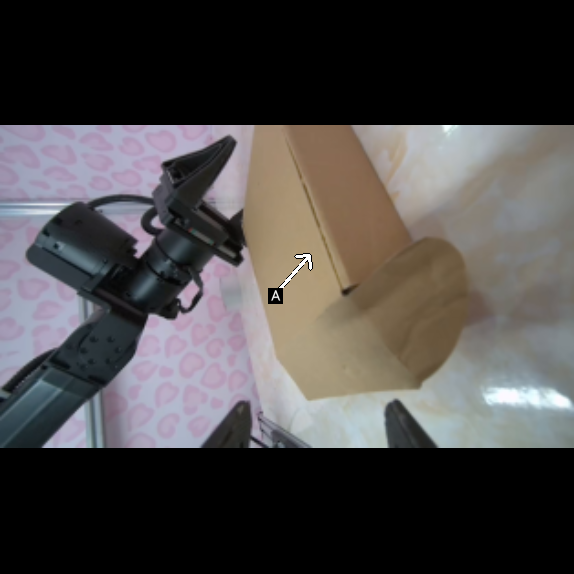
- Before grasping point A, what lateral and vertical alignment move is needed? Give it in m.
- Move 0.002 metres left and 0.044 metres up.
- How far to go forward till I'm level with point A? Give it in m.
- 0.057 metres ahead.
